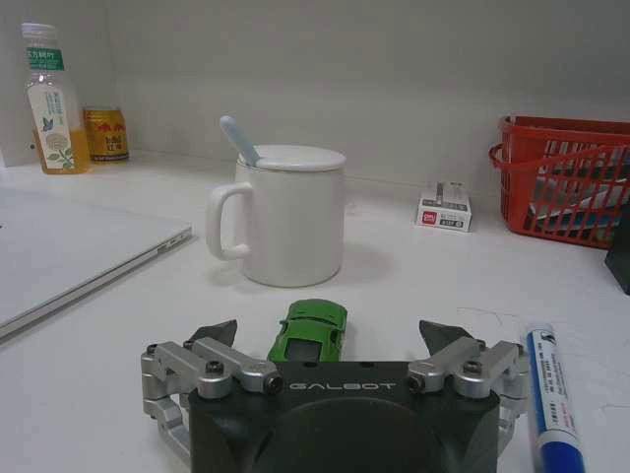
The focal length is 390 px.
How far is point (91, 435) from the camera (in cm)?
17.1
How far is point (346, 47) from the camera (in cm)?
57.8
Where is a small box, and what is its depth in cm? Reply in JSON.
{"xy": [445, 207], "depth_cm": 43.6}
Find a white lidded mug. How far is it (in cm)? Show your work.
Pixel: (290, 211)
Edge pixels: (206, 212), (342, 218)
Span in pixels = √((342 - 206)² + (218 - 212)²) = 136 px
Real span ≈ 10.4 cm
Distance = focal length × real span / span in pixels = 390 × 10.4 / 136 = 29.8 cm
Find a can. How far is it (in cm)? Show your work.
Pixel: (103, 133)
Edge pixels: (103, 110), (108, 161)
Span in pixels = √((108 - 103)² + (161 - 110)²) = 51 px
Real span ≈ 8.2 cm
Distance = focal length × real span / span in pixels = 390 × 8.2 / 51 = 62.7 cm
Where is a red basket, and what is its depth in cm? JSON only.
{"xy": [571, 192], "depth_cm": 38.2}
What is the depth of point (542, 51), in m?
0.489
